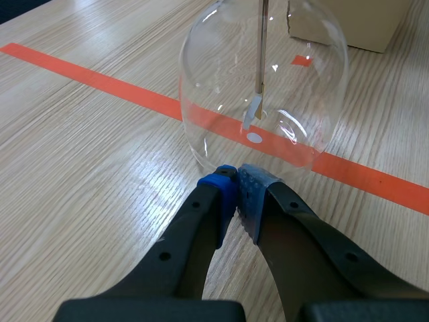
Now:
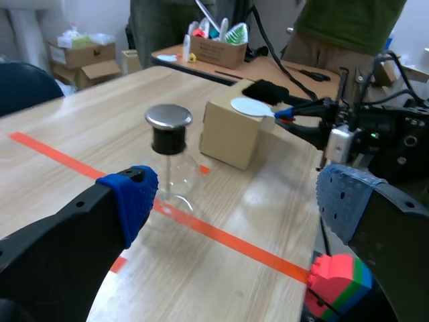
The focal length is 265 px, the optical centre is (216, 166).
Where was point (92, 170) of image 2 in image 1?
[116, 81]
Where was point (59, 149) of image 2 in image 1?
[67, 58]
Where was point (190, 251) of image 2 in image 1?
hidden
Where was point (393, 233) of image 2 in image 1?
on the gripper
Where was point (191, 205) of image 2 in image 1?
[301, 124]
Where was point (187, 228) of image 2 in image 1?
[301, 169]
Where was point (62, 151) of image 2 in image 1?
[72, 61]
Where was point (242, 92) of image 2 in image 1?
out of view
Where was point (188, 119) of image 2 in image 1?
out of view
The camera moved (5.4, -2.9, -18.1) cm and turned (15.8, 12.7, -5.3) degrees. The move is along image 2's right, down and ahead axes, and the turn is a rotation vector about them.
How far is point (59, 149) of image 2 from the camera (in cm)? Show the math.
Same point in image 1: (67, 58)
Lens distortion: small
Without the rotation = (67, 58) rotated by (-15.8, -12.7, 5.3) degrees = (4, 110)
Shift in x = 4 - 59 = -55 px
Pixels from centre = 4 - 216 = -212 px
Depth = (focal length * move right - pixels from centre * move ahead) / shift = (265 * 5.4 - (-212) * (-18.1)) / (-55) = (1431 - 3837.2) / (-55) = -2406.2 / (-55) = 43.7 cm
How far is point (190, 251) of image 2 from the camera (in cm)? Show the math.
Same point in image 1: hidden, so can't triangulate
Depth by eye ~ 32.9 cm
